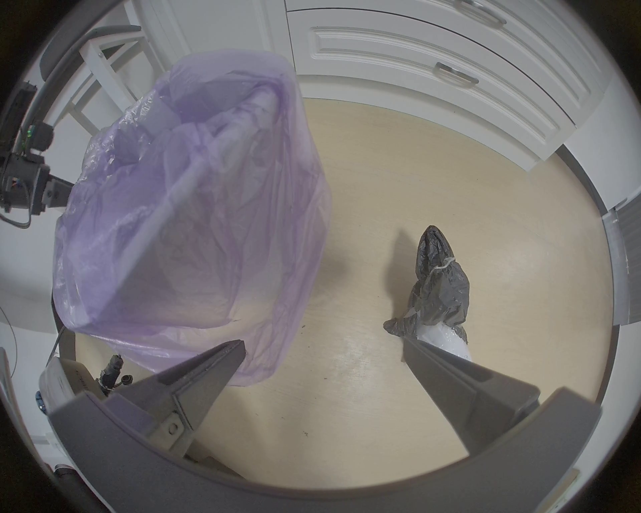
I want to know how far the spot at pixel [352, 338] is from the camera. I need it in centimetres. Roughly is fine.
About 25 cm
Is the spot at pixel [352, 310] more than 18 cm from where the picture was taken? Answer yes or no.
Yes
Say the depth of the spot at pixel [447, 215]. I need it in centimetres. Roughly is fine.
About 29 cm
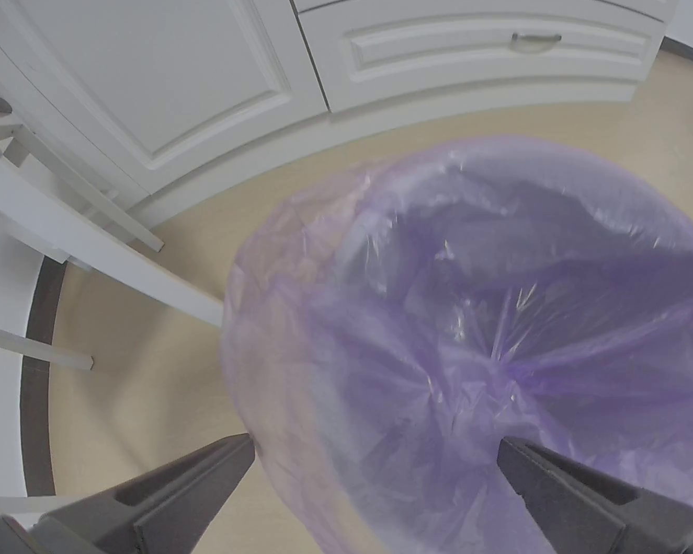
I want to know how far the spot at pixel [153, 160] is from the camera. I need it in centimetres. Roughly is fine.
About 45 cm
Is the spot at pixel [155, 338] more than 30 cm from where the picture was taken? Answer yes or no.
Yes
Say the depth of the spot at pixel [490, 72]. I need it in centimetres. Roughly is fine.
About 40 cm
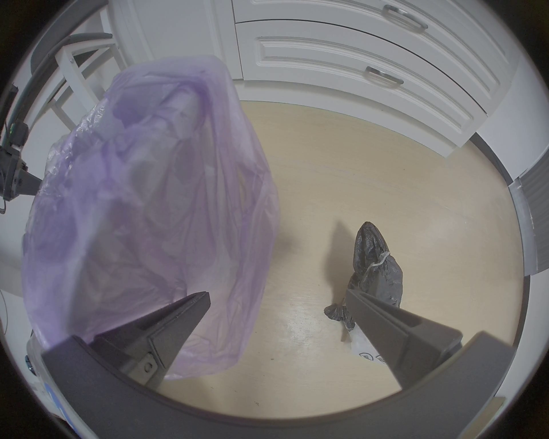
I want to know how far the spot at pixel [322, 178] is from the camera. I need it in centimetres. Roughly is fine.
About 31 cm
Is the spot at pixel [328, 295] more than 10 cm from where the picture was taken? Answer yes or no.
Yes
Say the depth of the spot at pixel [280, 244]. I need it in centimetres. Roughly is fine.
About 26 cm
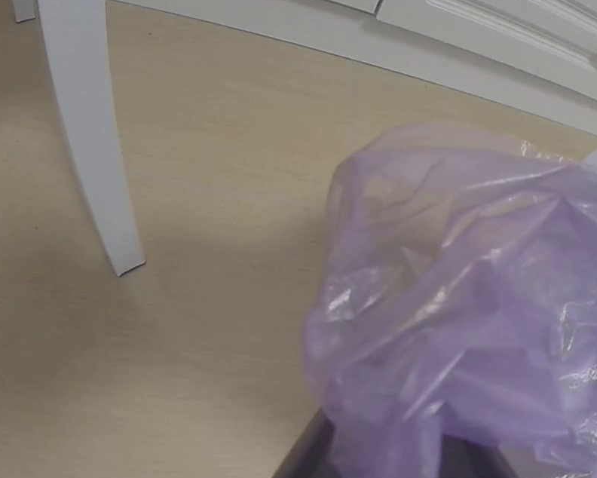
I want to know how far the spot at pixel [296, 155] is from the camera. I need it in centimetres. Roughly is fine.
About 42 cm
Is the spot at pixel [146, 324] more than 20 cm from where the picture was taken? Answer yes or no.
Yes
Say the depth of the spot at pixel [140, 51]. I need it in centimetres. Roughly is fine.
About 44 cm
